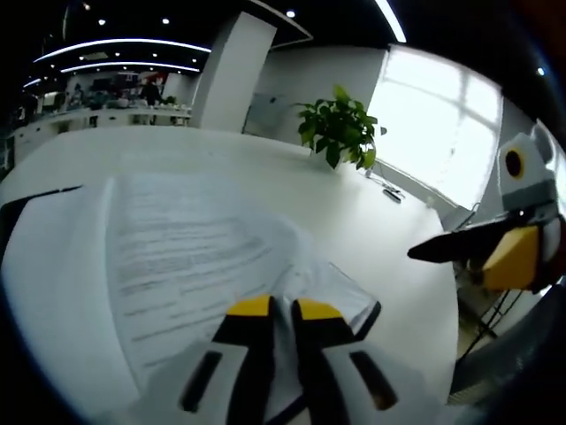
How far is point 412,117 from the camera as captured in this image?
1.676m

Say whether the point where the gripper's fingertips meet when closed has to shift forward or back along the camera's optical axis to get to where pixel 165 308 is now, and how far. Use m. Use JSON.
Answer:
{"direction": "back", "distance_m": 0.032}

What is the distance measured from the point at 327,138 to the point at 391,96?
2082 millimetres

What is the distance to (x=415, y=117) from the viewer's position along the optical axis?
5.418 ft

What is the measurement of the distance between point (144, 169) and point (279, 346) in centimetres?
32.5

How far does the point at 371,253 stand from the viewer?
243 millimetres

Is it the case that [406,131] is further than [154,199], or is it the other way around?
[406,131]

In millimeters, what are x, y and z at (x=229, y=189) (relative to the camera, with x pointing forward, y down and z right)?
(270, -35, -83)

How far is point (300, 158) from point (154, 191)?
2.273ft

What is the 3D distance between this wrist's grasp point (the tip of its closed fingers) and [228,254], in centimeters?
6.4

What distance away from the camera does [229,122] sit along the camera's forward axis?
8.347ft

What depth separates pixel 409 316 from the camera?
14.5 centimetres

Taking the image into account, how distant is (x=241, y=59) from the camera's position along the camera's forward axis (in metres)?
2.007

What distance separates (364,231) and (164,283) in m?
0.304

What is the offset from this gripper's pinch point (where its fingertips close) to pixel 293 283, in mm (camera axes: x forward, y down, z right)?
(24, -2, 3)

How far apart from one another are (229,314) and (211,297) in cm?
2.9

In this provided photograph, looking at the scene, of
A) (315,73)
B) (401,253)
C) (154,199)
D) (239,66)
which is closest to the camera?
(154,199)

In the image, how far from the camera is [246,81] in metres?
2.299

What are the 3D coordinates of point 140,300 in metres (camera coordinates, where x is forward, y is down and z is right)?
(0.079, 0.054, -0.089)

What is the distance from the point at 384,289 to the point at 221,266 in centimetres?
17.5

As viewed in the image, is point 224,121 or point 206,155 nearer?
point 206,155

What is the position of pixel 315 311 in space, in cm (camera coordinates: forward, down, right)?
(8.8, 5.2, 1.6)

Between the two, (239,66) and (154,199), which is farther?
(239,66)

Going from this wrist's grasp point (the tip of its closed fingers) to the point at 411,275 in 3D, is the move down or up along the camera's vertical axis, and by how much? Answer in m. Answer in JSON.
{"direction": "down", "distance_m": 0.037}

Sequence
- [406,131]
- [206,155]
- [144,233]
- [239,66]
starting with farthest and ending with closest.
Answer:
1. [239,66]
2. [406,131]
3. [206,155]
4. [144,233]

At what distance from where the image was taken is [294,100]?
274.2cm

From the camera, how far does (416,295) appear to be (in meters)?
0.181
